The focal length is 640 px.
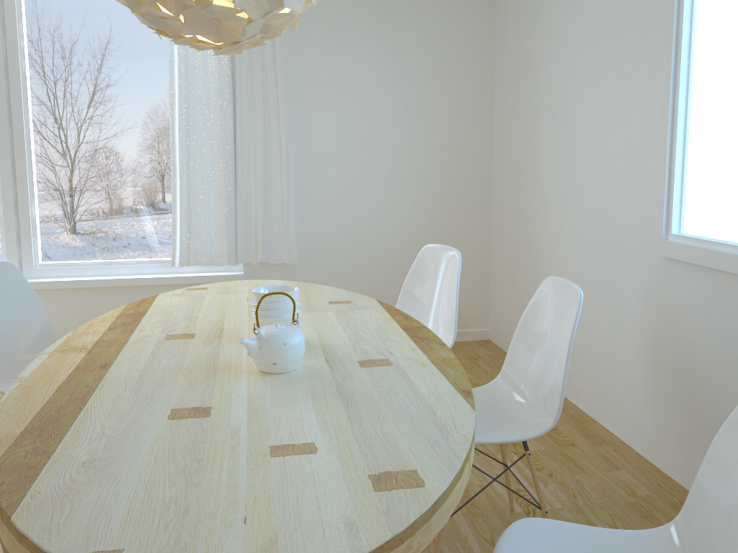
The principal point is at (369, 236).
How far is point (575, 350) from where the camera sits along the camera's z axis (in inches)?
131

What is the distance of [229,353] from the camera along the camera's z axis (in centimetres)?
186

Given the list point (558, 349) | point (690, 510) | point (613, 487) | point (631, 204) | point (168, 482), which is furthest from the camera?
point (631, 204)

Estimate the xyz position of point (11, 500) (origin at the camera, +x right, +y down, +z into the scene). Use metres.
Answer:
(-0.60, 0.44, 1.06)

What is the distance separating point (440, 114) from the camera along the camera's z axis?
4287mm

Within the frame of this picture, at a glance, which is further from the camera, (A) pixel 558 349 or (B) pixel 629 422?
(B) pixel 629 422

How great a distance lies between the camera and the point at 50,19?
12.7 ft

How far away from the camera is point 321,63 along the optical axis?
4.10 m

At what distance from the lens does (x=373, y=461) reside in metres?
1.20

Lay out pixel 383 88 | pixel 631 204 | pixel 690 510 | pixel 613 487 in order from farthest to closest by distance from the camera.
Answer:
pixel 383 88 > pixel 631 204 > pixel 613 487 > pixel 690 510

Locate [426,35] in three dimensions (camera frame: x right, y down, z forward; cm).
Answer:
(38, -132, 421)

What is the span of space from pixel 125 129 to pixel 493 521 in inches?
123

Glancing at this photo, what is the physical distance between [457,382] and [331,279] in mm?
2717

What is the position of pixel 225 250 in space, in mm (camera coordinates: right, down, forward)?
(-893, 87, 3982)

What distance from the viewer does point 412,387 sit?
158 centimetres

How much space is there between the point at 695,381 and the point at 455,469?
5.48 ft

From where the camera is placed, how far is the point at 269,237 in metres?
4.09

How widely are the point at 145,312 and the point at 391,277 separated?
7.33ft

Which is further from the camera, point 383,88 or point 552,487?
point 383,88

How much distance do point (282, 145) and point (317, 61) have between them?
23.3 inches

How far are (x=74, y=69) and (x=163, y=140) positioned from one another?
0.67 meters

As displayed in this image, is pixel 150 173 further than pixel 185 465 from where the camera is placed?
Yes

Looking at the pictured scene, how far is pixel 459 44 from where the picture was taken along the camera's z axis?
13.9 ft
